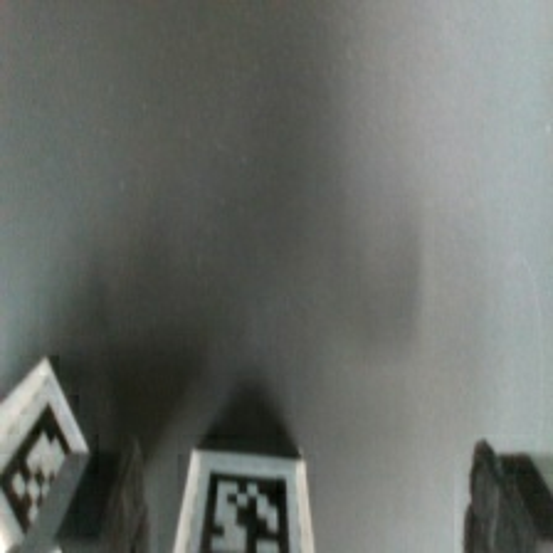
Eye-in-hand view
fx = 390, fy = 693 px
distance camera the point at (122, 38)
90 millimeters.
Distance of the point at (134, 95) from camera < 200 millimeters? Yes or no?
Yes.
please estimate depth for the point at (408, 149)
97 millimeters.
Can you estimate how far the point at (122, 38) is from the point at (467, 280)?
92 millimeters.
